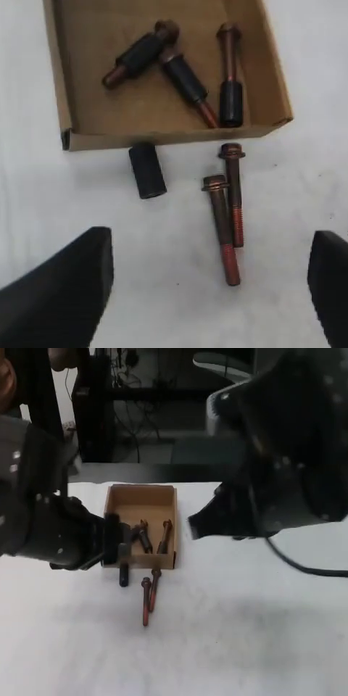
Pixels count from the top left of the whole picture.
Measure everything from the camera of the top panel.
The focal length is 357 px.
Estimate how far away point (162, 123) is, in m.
0.259
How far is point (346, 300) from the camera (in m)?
0.094
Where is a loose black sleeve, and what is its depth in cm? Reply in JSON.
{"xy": [148, 170], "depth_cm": 23.2}
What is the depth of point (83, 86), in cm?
24.5
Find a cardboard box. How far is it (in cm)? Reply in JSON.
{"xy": [173, 135], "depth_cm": 22.7}
